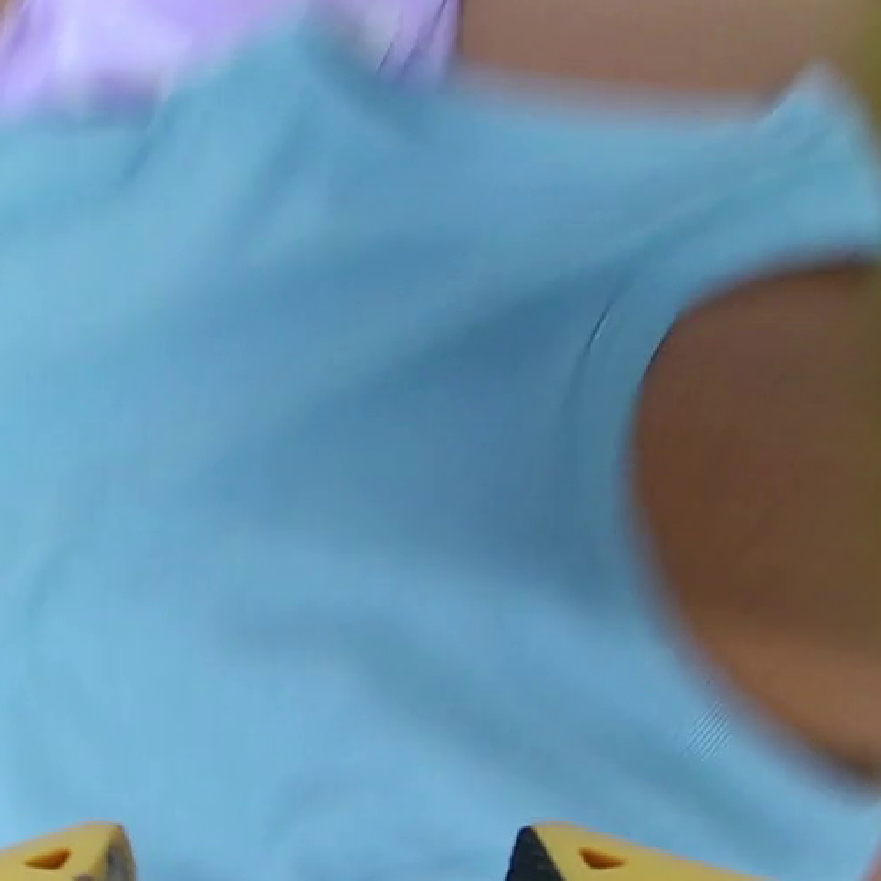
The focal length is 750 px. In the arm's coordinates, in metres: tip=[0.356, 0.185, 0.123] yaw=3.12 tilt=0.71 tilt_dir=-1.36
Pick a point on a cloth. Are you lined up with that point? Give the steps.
Cloth: pixel (177, 491)
Going straight down, the gripper lands at: (436, 731)
Error right in the picture ~ -0.077 m
Error up in the picture ~ 0.070 m
Picture right, in the arm's axes = (cos(yaw), sin(yaw)) = (cos(3.12), sin(3.12)) = (-1.000, 0.022)
Picture up, in the arm's axes = (-sin(yaw), cos(yaw)) = (-0.022, -1.000)
Move = error right * picture right + error up * picture up = -0.077 * (-1.000, 0.022) + 0.070 * (-0.022, -1.000) = (0.075, -0.072) m
Target = tip + move = (0.356, 0.185) + (0.075, -0.072) = (0.431, 0.113) m
Distance to move = sqrt(0.075**2 + (-0.072)**2) = 0.104 m
Lined up (within 0.02 m)? 0.104 >= 0.02, so no
